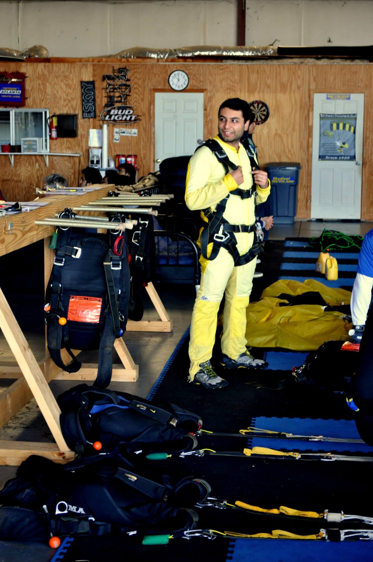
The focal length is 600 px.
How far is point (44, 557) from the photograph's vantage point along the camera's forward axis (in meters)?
2.23

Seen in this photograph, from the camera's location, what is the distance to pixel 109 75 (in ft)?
39.3

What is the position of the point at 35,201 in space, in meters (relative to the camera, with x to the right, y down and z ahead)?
(-0.91, -0.48, 3.59)

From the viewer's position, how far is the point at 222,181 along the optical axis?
3625mm

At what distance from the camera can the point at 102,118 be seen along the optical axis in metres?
12.2

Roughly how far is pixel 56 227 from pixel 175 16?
10926mm

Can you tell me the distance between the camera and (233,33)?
1289 cm

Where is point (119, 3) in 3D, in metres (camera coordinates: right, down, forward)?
(-1.46, -6.00, 12.94)

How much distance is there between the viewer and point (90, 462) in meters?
2.60

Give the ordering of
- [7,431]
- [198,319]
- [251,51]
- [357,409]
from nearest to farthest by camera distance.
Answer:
[357,409], [7,431], [198,319], [251,51]

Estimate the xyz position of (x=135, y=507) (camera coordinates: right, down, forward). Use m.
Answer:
(-0.20, 0.90, 2.38)

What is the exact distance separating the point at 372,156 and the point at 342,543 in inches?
430

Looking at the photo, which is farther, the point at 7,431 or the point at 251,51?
the point at 251,51

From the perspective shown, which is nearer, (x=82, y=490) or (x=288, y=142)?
(x=82, y=490)

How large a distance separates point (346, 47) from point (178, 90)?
3344 millimetres

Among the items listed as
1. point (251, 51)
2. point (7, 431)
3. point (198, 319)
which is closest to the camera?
point (7, 431)

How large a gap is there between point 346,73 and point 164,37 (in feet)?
13.1

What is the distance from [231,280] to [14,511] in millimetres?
2104

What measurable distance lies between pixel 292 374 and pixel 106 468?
5.33 ft

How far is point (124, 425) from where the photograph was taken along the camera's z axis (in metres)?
2.98

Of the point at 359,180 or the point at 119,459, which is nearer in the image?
the point at 119,459

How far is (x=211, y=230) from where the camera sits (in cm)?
373

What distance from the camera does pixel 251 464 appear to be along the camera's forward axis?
286 cm
